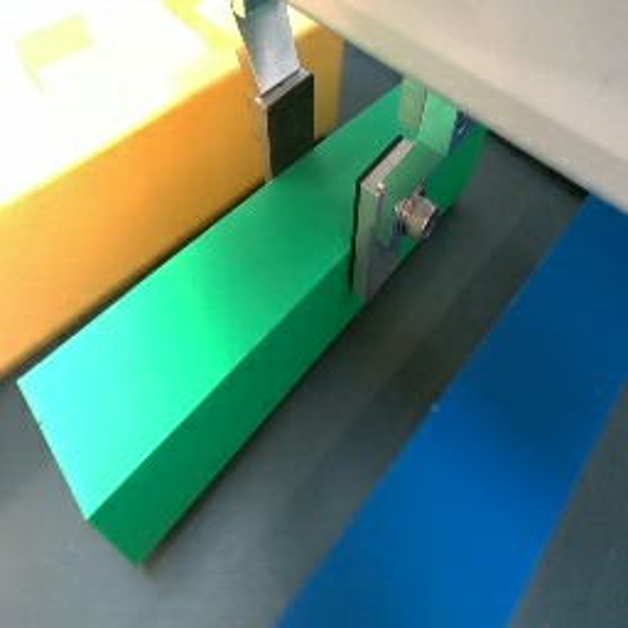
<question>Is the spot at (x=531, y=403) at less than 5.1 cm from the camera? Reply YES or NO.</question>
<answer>NO</answer>
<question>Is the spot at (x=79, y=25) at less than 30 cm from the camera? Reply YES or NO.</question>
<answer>YES</answer>
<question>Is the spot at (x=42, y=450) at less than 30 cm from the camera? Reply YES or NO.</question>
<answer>YES</answer>
